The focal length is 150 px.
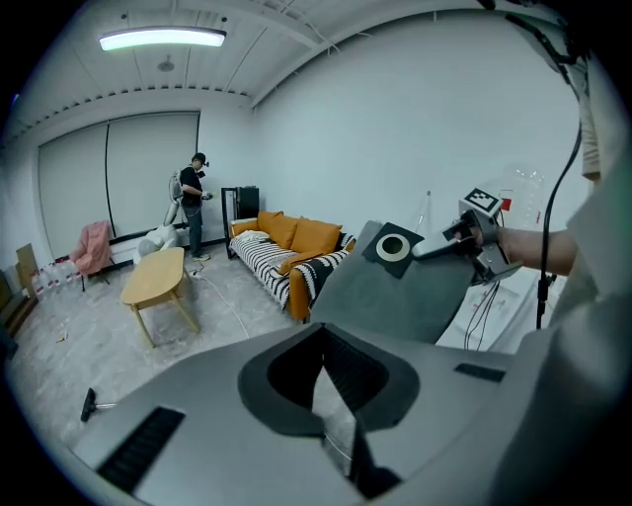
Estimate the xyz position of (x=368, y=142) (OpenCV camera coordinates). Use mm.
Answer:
(401, -889, 1027)

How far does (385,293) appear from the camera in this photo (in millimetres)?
238

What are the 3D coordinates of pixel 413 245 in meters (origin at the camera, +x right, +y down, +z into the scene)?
(0.173, -0.012, 0.250)

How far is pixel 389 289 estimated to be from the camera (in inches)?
9.33

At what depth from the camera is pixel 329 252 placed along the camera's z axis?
4.179ft

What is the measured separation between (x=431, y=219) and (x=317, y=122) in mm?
1476

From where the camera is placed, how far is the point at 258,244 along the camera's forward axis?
1.68m

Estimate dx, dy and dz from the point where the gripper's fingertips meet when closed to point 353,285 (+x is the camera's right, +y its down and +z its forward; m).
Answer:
(0.056, 0.010, 0.168)

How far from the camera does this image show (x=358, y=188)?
3.963 feet

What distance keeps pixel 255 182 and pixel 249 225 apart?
4.144 feet

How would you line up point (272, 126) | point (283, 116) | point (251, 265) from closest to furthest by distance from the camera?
1. point (251, 265)
2. point (283, 116)
3. point (272, 126)

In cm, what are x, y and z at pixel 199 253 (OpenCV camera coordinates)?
(-191.1, 2.2, 203.0)

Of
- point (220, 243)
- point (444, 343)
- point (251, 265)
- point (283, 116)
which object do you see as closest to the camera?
point (444, 343)

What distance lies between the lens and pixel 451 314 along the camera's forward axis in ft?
0.53

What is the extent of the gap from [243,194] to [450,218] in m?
2.54

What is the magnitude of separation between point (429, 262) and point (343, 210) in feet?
4.05

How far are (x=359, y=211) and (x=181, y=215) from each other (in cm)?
309.2

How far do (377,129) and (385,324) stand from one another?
1346mm

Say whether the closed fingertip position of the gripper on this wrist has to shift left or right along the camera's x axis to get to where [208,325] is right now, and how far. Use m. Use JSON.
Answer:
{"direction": "left", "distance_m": 0.920}

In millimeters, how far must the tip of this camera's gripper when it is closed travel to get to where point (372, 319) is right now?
152

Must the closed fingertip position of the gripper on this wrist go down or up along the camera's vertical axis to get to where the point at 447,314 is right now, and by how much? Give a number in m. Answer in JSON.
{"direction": "down", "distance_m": 0.035}

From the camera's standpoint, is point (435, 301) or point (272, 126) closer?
point (435, 301)

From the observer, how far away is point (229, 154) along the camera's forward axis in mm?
2193

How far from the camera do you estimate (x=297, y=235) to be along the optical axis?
4.897 feet

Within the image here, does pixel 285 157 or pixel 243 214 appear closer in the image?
pixel 285 157

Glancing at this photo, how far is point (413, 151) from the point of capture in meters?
0.82

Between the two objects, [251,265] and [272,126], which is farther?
[272,126]
